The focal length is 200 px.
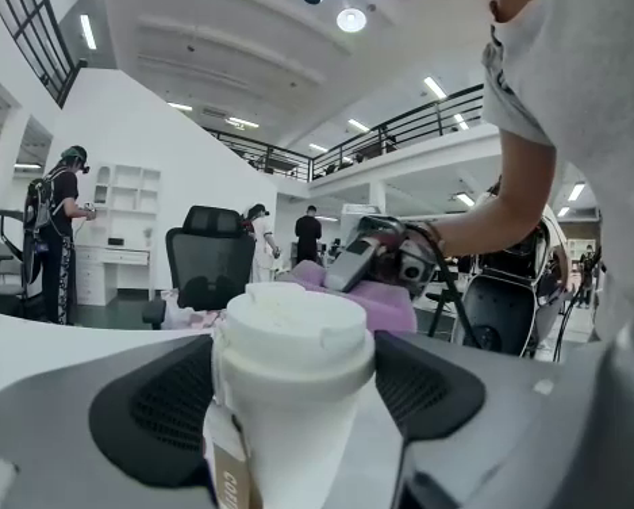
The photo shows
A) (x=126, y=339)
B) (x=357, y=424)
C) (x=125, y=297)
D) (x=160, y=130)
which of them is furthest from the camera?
(x=160, y=130)

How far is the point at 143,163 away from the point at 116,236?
46.94 inches

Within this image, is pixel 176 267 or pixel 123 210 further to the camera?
pixel 123 210

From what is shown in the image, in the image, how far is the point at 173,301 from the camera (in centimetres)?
84.9

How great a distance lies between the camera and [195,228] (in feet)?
3.323

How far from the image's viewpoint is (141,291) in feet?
7.543

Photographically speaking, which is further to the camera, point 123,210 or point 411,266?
point 123,210

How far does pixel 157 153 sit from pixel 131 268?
178.4cm

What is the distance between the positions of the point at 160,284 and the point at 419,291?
3.227m

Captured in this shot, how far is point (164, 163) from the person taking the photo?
2360 mm

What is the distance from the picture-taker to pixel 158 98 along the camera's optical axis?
213.2 cm

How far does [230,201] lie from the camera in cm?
310.0

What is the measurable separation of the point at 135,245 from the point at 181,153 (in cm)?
159.6

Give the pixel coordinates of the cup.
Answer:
(292,404)

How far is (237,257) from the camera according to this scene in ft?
3.783

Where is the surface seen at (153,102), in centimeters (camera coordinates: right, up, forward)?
(-253.0, 237.8, 209.3)

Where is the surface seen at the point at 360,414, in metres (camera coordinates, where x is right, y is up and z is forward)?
(0.067, -0.234, 0.258)

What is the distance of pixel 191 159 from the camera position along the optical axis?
8.571 feet
